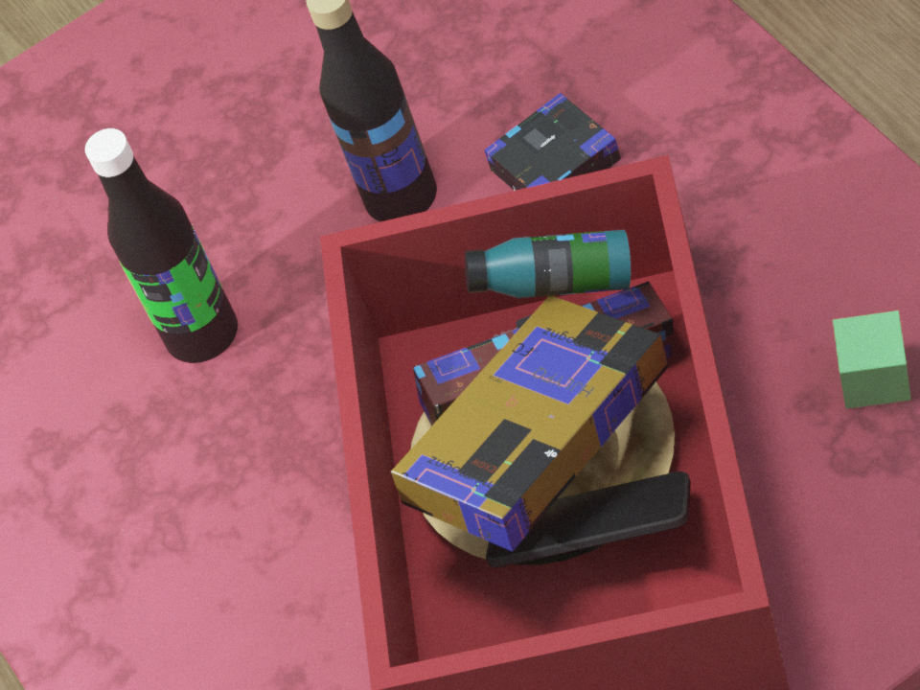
Roughly how far is the bottle @ (162, 255) from the phone @ (602, 518) in the actual scene in m?
0.4

what is distance of the phone @ (602, 518) to the camera
Give it in m.
1.8

Given 3.3 meters, is the box @ (552, 147) nearer the camera than that? Answer yes or no.
Yes.

